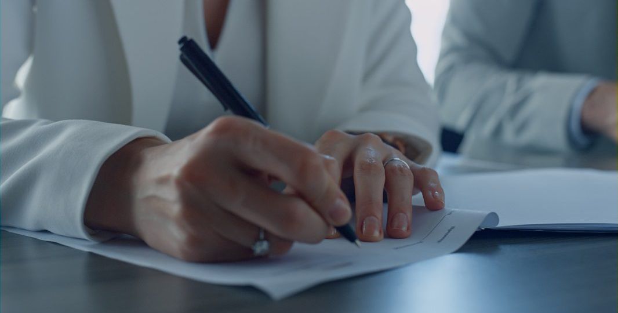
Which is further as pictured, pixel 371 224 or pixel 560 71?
pixel 560 71

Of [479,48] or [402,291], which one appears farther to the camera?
[479,48]

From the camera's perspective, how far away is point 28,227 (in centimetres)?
44

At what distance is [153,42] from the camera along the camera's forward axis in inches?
27.0

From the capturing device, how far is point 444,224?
45 centimetres

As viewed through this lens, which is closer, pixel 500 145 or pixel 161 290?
pixel 161 290

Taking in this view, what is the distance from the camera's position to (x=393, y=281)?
0.34 m

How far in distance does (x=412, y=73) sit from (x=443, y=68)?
2.45 feet

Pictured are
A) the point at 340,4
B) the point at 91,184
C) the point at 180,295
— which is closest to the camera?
the point at 180,295

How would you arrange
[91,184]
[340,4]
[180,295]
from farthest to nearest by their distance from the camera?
[340,4] > [91,184] > [180,295]

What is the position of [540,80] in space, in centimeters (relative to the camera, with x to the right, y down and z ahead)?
(52, -17, 139)

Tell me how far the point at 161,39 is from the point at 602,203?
0.48 metres

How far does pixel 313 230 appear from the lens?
0.33 m

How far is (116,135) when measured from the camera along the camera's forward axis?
41 centimetres

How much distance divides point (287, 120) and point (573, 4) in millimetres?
1132

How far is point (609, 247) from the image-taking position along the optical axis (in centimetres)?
44

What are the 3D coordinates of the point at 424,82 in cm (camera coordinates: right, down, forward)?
(17, -11, 94)

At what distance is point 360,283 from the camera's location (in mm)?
332

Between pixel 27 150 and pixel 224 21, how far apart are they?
411 millimetres

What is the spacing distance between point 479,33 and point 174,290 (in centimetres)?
151

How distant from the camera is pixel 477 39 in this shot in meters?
1.68

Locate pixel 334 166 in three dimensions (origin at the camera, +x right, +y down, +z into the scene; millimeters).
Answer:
(15, 5, 355)

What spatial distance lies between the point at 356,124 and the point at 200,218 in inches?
17.3
